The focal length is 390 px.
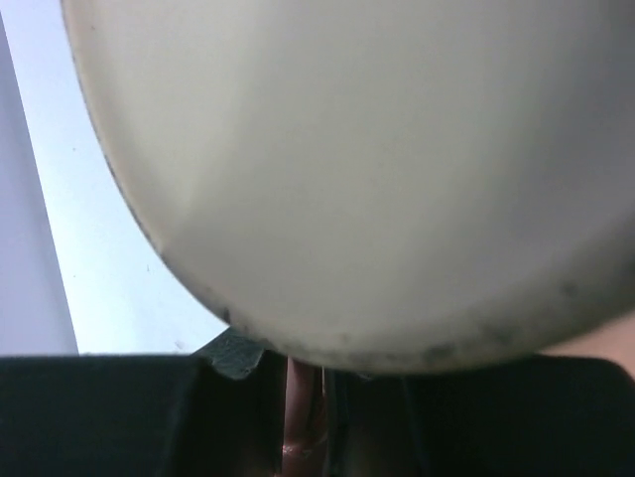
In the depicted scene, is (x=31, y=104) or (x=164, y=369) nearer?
(x=164, y=369)

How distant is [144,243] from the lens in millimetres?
404

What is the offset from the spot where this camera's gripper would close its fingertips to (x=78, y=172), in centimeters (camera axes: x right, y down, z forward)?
(-25.6, -8.9, 27.4)

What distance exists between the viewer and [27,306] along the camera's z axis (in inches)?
23.62

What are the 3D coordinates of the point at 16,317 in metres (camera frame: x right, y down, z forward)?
(-0.460, 0.123, 0.594)

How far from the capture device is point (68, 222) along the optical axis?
496 mm

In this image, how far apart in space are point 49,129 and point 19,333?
38.1 centimetres

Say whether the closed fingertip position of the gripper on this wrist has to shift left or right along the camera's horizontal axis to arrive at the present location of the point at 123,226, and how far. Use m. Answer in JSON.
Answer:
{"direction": "left", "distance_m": 0.202}

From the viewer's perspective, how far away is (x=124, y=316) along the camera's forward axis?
20.64 inches

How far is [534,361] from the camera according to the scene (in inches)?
1.42

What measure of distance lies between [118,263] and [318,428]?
1.402ft

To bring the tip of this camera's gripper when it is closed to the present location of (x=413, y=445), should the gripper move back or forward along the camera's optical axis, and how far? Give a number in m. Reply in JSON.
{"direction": "back", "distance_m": 0.115}

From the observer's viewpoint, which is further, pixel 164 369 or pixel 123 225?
pixel 123 225

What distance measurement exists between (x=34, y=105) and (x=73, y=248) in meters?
0.195

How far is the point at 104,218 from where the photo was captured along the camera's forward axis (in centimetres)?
43.2

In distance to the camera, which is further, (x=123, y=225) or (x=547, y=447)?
(x=123, y=225)

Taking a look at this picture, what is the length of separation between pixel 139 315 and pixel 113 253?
0.288 ft

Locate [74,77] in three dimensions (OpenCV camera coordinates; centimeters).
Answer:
(-21.6, -14.4, 34.7)

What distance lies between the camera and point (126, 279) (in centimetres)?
46.9

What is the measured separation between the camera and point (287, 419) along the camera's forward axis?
0.349 ft

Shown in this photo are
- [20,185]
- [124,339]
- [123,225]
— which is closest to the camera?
[123,225]

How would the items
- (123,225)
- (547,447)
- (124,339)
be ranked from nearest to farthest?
(547,447) → (123,225) → (124,339)

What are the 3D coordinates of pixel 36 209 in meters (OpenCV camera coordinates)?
(-0.380, -0.038, 0.525)

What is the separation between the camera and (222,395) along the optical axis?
0.046 meters

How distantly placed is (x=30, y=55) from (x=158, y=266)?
0.785 ft

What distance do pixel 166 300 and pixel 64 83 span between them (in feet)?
0.770

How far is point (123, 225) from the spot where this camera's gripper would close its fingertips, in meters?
0.334
